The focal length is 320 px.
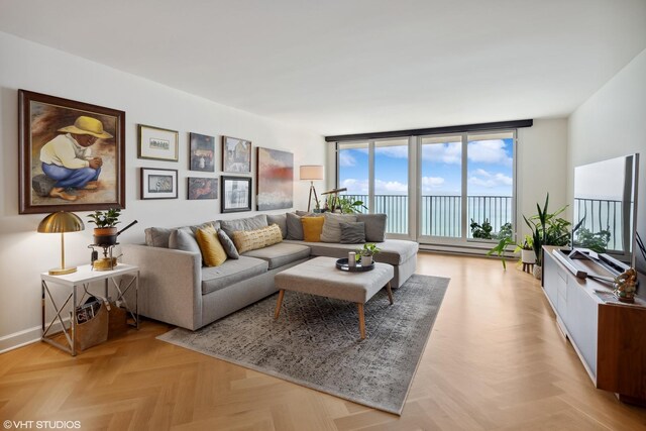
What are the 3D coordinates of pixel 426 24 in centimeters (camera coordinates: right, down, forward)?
(74, -137, 232)

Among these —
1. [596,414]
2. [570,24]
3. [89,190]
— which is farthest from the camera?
[89,190]

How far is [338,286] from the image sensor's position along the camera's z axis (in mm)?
2766

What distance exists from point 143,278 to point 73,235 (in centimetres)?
70

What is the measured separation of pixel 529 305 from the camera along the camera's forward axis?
3.45 m

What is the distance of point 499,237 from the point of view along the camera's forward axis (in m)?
5.98

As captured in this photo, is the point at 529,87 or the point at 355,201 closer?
the point at 529,87

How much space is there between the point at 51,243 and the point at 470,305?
4037 millimetres

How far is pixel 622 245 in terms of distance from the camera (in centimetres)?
236

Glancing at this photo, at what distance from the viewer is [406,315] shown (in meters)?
3.17

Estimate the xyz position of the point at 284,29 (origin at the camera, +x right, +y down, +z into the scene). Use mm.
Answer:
(-288, -1376, 2391)

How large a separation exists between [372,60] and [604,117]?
2786mm

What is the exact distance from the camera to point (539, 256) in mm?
4582

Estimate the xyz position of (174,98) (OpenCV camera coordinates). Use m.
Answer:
(-1.75, -1.37, 3.79)

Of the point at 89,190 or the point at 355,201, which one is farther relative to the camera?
the point at 355,201

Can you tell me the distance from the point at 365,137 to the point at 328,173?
1184mm

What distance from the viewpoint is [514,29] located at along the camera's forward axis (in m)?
2.41

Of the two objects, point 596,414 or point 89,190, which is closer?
point 596,414

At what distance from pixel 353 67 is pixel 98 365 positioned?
3241 mm

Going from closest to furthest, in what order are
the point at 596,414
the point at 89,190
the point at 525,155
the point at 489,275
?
the point at 596,414, the point at 89,190, the point at 489,275, the point at 525,155

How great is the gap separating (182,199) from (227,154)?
37.9 inches

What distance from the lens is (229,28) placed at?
2.38 meters

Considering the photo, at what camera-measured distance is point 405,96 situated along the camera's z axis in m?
4.12
